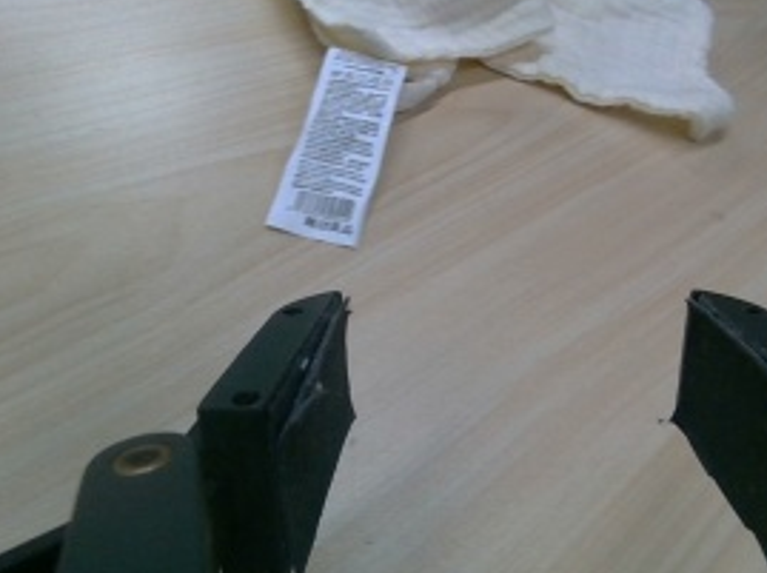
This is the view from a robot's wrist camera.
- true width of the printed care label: 2.7 cm
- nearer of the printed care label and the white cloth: the printed care label
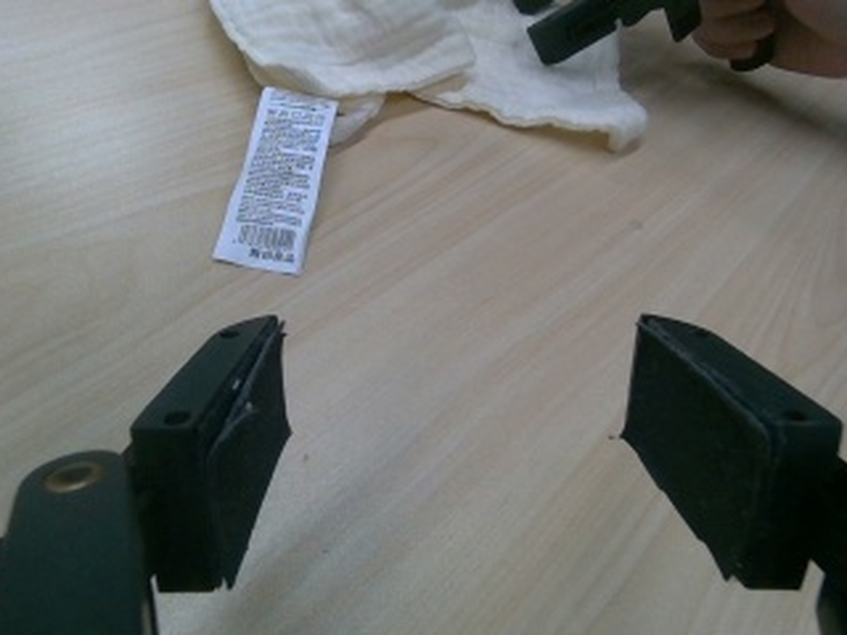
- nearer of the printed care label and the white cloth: the printed care label
